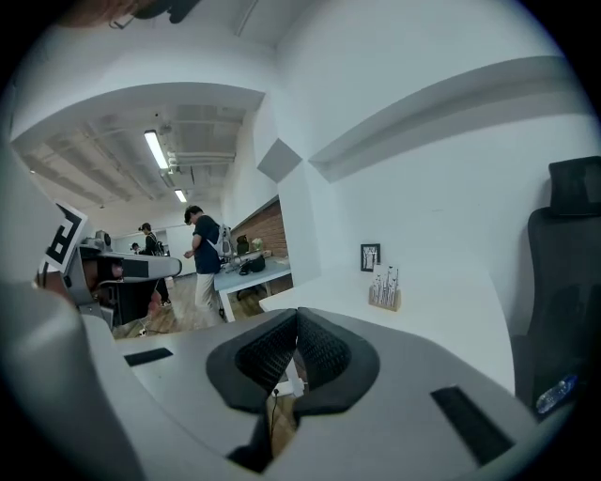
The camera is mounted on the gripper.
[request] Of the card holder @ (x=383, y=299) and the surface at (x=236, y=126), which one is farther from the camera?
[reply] surface at (x=236, y=126)
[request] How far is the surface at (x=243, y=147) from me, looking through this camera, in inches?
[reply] 79.6
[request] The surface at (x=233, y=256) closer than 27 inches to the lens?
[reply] No
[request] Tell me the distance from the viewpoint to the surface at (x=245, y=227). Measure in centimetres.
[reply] 290.8
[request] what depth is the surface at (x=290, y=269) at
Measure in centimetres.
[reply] 120.6
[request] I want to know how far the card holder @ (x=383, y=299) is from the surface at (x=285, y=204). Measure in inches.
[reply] 36.4
